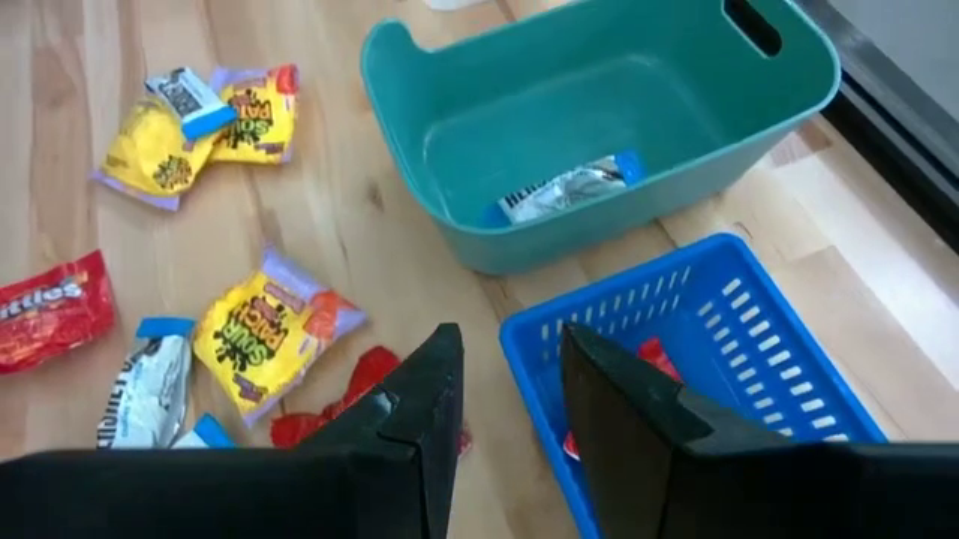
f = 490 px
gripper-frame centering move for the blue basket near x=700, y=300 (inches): 3.9 to the right / 1.7 down
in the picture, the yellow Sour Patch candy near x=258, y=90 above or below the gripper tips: above
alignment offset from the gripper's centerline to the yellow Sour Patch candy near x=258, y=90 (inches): 6.1 to the left / 2.1 up
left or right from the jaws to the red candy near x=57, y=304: left
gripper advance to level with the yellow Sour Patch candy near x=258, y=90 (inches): 9.6
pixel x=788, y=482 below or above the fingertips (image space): below
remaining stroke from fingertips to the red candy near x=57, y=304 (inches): 6.0
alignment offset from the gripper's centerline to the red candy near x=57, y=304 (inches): 9.8 to the left / 2.3 down
